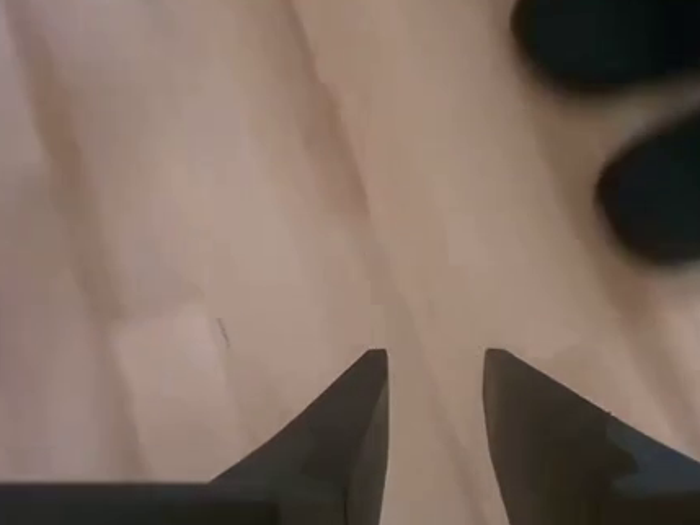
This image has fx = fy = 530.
Q: The spot at pixel [536, 297] — depth? Round it.
A: Approx. 27 cm
Q: Range to the spot at pixel [583, 172]? Round it.
A: Approx. 29 cm
Q: Depth to the spot at pixel [142, 49], please. Round it.
A: Approx. 27 cm
